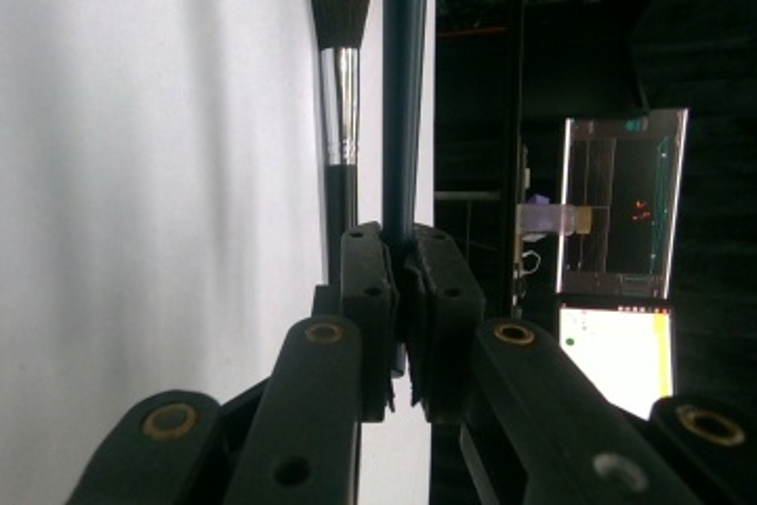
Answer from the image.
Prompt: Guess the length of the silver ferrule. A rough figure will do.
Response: 4 cm

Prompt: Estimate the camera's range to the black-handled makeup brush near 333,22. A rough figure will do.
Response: 17 cm

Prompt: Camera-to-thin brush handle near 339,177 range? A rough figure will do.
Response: 18 cm

